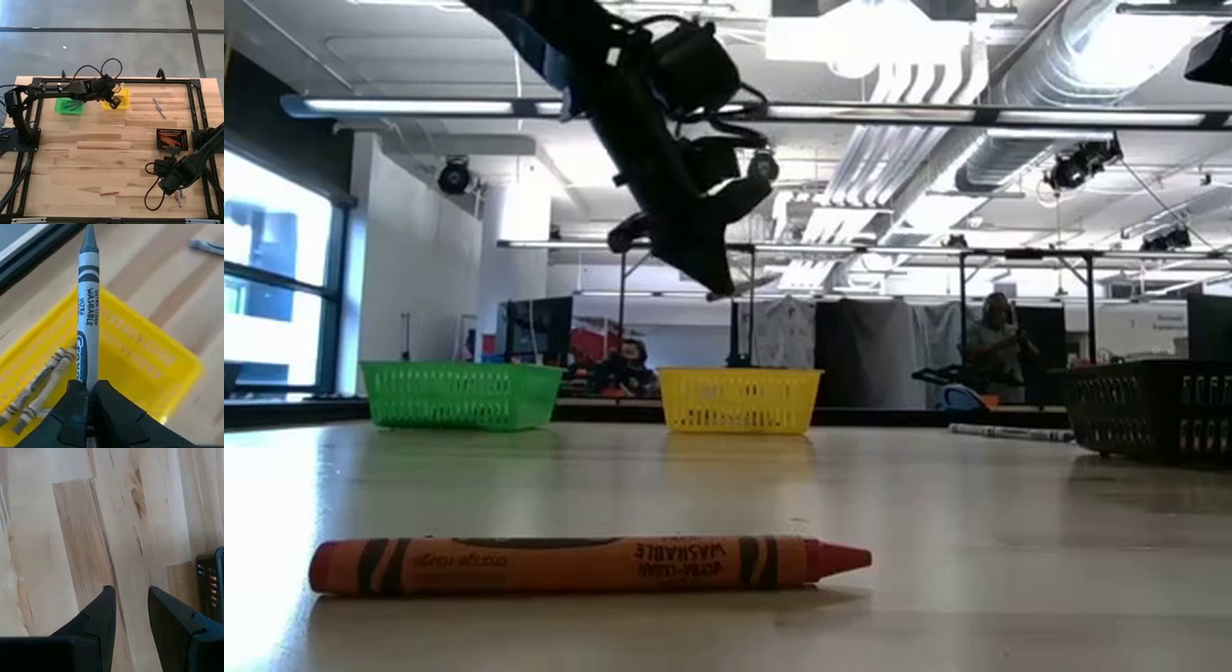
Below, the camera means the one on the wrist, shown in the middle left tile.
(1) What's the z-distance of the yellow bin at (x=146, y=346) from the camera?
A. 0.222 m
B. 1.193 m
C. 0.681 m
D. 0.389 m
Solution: A
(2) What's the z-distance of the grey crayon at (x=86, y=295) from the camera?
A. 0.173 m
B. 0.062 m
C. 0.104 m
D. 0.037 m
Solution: C
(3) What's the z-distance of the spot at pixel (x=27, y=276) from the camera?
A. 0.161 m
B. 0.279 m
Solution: B
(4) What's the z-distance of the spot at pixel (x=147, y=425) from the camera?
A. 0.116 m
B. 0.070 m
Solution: B
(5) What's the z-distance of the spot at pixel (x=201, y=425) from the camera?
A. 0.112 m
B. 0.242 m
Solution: B
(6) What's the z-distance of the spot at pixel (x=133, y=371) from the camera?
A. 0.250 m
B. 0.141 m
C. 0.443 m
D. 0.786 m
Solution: A
